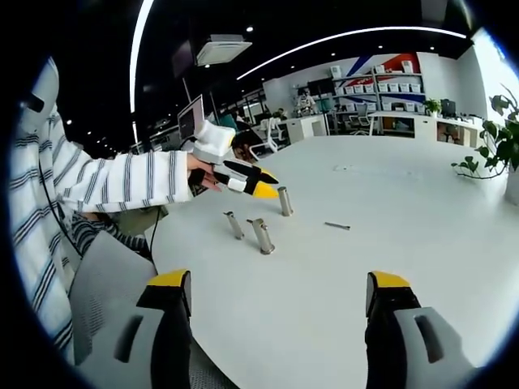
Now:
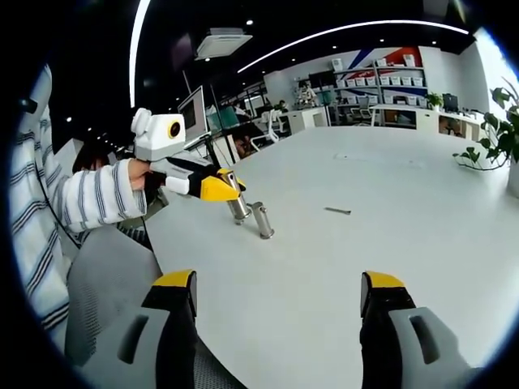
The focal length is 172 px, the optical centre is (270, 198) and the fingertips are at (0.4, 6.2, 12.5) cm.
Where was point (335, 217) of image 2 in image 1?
[334, 232]
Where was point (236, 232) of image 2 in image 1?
[236, 247]
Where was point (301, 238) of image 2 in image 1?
[301, 254]
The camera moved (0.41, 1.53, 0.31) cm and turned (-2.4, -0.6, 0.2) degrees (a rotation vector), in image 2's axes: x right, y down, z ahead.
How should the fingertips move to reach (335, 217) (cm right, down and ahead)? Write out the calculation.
Match in image 1: (334, 232)
Lens distortion: small
With the camera's turn undone = (334, 232) rotated by (2.4, 0.6, -0.2) degrees = (336, 224)
Shift in y = 224 − 217 = 7 px, too small to triangulate
Depth ≈ 29.3 cm
Right of the camera ≈ 11.6 cm
Down from the camera ≈ 3.3 cm
Offset = (right, down, depth) − fingertips = (11.6, 3.3, 29.3) − (0.4, 6.2, 12.5) = (11.2, -2.9, 16.8) cm
Would closing now pinch that exact spot? no
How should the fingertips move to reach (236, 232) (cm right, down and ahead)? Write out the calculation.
Match in image 1: (236, 247)
Lens distortion: small
With the camera's turn undone = (236, 247) rotated by (2.4, 0.6, -0.2) degrees = (238, 239)
Shift in y = 239 − 232 = 7 px, too small to triangulate
Depth ≈ 32.9 cm
Right of the camera ≈ -6.7 cm
Down from the camera ≈ 6.7 cm
Offset = (right, down, depth) − fingertips = (-6.7, 6.7, 32.9) − (0.4, 6.2, 12.5) = (-7.1, 0.5, 20.4) cm
Would closing now pinch that exact spot? no
